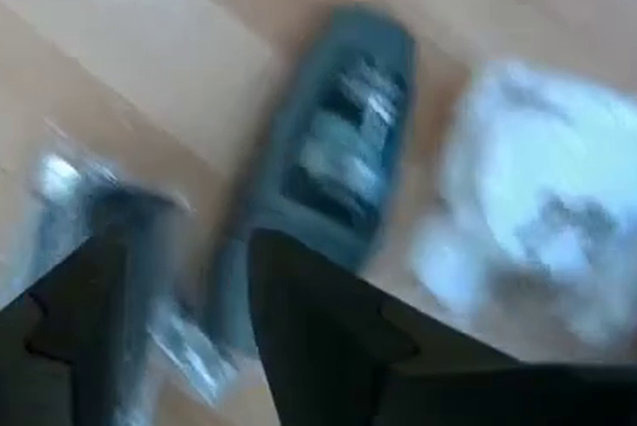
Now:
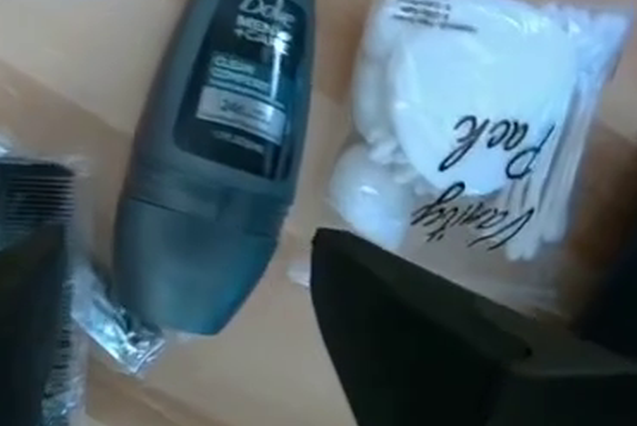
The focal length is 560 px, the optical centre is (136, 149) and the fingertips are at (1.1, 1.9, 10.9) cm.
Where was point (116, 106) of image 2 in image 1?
[218, 148]
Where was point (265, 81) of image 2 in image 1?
[363, 142]
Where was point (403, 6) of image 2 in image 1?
[498, 89]
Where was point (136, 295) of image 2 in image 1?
[218, 322]
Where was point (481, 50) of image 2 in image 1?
[570, 136]
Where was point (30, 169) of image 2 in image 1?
[133, 200]
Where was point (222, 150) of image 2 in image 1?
[319, 201]
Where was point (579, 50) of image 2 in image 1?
out of view
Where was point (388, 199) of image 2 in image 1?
[465, 261]
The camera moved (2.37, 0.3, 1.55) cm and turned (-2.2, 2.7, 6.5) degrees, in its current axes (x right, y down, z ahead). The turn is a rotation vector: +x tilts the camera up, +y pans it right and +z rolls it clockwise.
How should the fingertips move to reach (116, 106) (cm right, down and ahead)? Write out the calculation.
Match in image 1: (218, 148)
Lens distortion: small
With the camera's turn undone = (218, 148) rotated by (2.2, -2.7, -6.5) degrees = (189, 119)
Disparity in x = 189 − 116 = 73 px
Pixels from centre = 189 − 136 = 53 px
Depth = (focal length × move right − pixels from centre × move ahead) ÷ disparity = (560 × 2.37 − 53 × 1.55) ÷ 73 = (1327.2 − 82.15) ÷ 73 = 1245.05 ÷ 73 = 17.1 cm
Right of the camera = (x − centre x) × depth ÷ focal length = (116 − 136) × 17.1 ÷ 560 = -0.6 cm
Down from the camera = (y − centre y) × depth ÷ focal length = (106 − 149) × 17.1 ÷ 560 = -1.3 cm
Offset = (right, down, depth) − fingertips = (-0.6, -1.3, 17.1) − (1.1, 1.9, 10.9) = (-1.7, -3.2, 6.2) cm
If I closed now, would that point be between the fingertips? no
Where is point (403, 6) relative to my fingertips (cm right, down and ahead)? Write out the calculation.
Match in image 1: (498, 89)
Lens distortion: small
With the camera's turn undone = (498, 89) rotated by (2.2, -2.7, -6.5) degrees = (454, 31)
Disparity in x = 454 − 403 = 51 px
Pixels from centre = 454 − 136 = 318 px
Depth = (focal length × move right − pixels from centre × move ahead) ÷ disparity = (560 × 2.37 − 318 × 1.55) ÷ 51 = (1327.2 − 492.9) ÷ 51 = 834.3 ÷ 51 = 16.4 cm
Right of the camera = (x − centre x) × depth ÷ focal length = (403 − 136) × 16.4 ÷ 560 = 7.8 cm
Down from the camera = (y − centre y) × depth ÷ focal length = (6 − 149) × 16.4 ÷ 560 = -4.2 cm
Offset = (right, down, depth) − fingertips = (7.8, -4.2, 16.4) − (1.1, 1.9, 10.9) = (6.7, -6.1, 5.5) cm
If I closed now, would that point be between the fingertips? no
